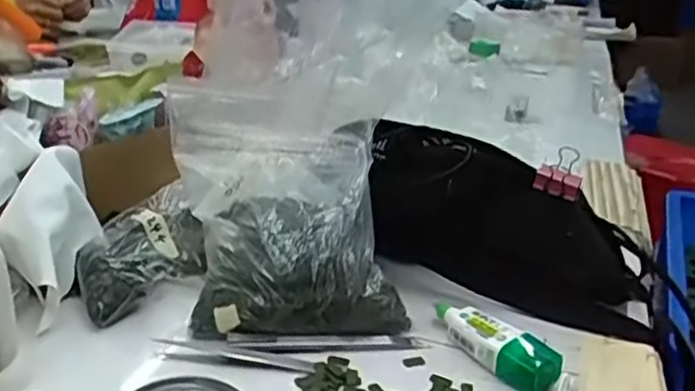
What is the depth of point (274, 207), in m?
0.475
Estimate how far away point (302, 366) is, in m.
0.450
